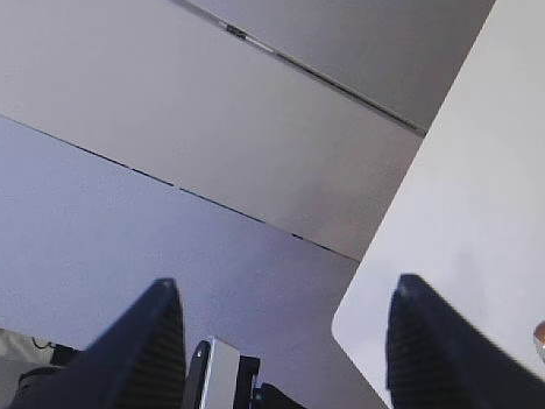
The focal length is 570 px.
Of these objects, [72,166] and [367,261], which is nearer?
[367,261]

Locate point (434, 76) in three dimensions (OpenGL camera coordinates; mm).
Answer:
(345, 272, -1196)

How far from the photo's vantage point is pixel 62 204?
44.29 inches

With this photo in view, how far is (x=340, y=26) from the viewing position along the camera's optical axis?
3.647ft

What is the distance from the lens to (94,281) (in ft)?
3.964

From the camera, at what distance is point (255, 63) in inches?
43.10

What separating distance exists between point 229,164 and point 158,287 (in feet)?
3.487

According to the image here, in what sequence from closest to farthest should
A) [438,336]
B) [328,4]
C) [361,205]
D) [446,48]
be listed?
[438,336] < [328,4] < [446,48] < [361,205]

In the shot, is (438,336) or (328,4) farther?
(328,4)

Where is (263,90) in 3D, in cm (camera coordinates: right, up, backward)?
(-1.7, 22.6, -112.0)

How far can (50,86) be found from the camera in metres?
1.030

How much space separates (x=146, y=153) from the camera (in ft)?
3.671

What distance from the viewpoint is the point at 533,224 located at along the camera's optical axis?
2.057 feet

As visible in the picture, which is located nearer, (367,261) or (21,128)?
(367,261)

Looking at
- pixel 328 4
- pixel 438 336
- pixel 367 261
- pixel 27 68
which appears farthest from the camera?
pixel 328 4

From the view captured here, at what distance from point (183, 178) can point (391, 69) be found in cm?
48.6

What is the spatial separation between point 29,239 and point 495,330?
0.883 meters

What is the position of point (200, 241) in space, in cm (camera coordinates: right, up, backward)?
(-15.2, -7.9, -122.5)

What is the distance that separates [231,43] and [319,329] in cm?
70.9

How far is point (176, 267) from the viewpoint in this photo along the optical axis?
1.238 m

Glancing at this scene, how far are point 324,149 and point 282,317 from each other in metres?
0.418

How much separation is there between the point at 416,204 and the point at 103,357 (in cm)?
79.1

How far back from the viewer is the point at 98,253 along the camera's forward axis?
3.883ft
